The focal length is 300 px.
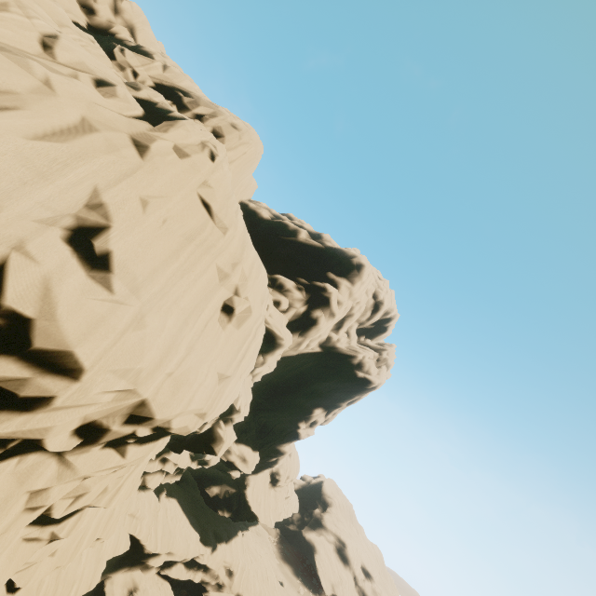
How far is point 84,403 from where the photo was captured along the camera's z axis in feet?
26.1

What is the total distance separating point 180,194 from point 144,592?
3629 centimetres

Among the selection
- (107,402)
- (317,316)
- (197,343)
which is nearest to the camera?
(107,402)

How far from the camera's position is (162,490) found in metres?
33.9

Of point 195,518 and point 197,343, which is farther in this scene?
point 195,518

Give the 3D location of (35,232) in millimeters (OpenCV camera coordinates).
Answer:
(-6357, -1592, 7227)

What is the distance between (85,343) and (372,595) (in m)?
108

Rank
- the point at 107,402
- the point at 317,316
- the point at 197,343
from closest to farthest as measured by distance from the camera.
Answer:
the point at 107,402, the point at 197,343, the point at 317,316

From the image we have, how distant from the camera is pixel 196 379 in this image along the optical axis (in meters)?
10.8

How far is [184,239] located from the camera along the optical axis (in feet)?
35.1

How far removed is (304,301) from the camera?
28000mm

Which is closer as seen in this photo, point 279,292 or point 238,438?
point 279,292

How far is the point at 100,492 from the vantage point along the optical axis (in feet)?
34.1

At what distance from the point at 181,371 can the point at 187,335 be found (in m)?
1.24

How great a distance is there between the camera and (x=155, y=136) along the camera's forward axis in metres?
10.5

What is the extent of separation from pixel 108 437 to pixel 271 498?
44.8 metres

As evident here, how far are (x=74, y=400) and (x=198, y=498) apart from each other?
47.1m

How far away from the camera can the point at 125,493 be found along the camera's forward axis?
11.8 metres

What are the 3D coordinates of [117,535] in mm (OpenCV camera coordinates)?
(-12869, 16925, 21281)

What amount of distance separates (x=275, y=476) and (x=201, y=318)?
4555 centimetres

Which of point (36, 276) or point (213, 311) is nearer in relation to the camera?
point (36, 276)

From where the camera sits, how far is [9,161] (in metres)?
6.24

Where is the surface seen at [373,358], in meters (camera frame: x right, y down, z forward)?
(9.77, 7.85, 38.34)
